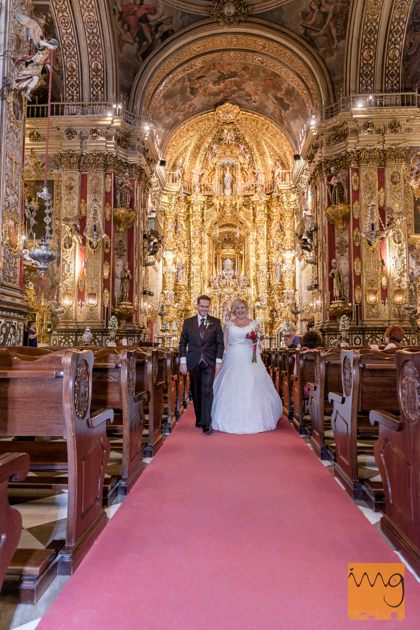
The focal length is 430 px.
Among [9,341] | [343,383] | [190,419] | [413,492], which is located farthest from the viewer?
[190,419]

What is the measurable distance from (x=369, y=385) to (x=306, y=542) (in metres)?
1.35

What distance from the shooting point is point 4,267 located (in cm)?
548

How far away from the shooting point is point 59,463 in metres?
2.62

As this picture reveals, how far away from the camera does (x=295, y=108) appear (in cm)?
1822

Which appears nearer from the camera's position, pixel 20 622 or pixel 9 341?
pixel 20 622

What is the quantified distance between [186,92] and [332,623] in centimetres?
2022

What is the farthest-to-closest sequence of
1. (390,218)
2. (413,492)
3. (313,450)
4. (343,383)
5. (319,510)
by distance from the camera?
(390,218)
(313,450)
(343,383)
(319,510)
(413,492)

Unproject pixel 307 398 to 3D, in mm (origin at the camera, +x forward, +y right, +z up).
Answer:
(5652, 1286, -1100)

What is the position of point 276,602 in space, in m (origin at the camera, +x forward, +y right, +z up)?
(1.86, 0.29, -1.24)

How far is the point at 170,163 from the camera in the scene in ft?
72.4

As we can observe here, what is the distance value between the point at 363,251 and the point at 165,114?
11.3 m

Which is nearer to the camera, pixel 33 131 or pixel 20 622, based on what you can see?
pixel 20 622

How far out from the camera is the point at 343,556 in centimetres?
224

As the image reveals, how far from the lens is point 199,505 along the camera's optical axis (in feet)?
9.73

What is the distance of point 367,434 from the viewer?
3.33 m

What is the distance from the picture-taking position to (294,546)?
2.36 meters

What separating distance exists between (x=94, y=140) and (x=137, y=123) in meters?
2.22

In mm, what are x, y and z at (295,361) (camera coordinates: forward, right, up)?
(6109, 1216, -663)

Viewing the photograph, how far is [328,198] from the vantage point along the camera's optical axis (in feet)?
45.9

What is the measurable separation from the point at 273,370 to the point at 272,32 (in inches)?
491

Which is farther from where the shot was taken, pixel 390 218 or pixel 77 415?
pixel 390 218

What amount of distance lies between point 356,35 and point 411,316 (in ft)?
29.2
